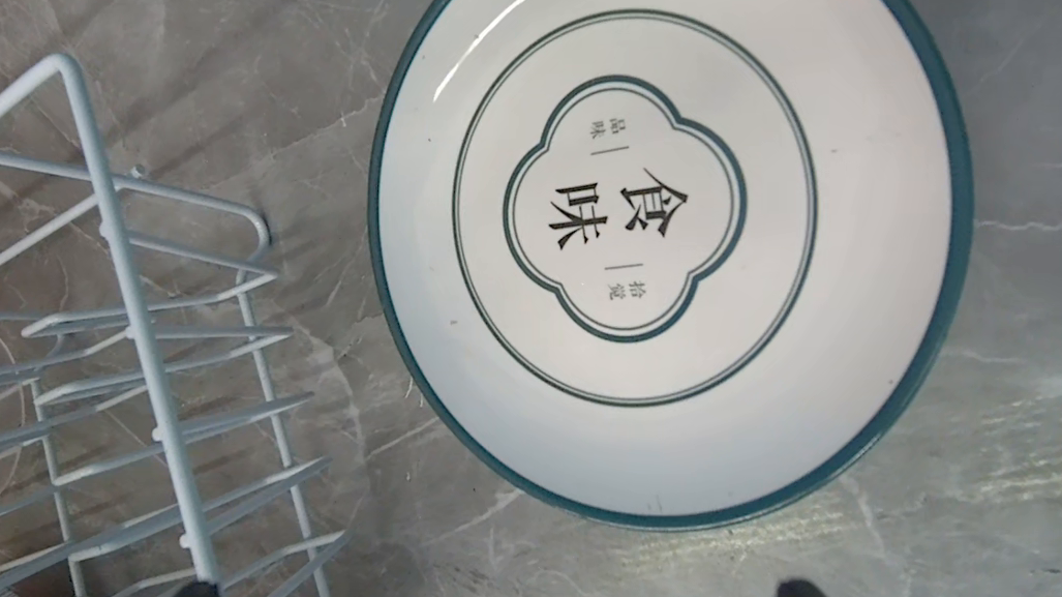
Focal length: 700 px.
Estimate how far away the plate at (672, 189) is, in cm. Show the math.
Real size ≈ 17.9 cm
Edge pixels: (369, 203), (970, 203)
Apparent size = 970 - 369 = 601 px
Depth = focal length * real size / apparent size = 700 * 17.9 / 601 = 20.8 cm
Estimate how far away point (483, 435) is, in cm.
22.9
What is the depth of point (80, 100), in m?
0.187
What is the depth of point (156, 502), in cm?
34.0
